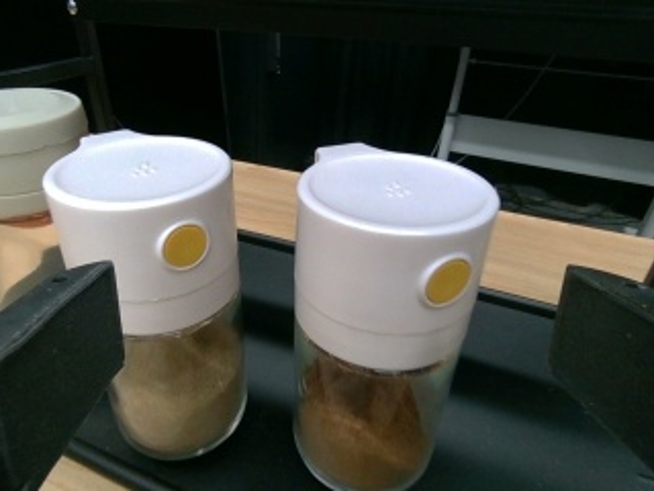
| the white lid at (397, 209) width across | 0.052 m |
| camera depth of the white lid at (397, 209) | 0.122 m |
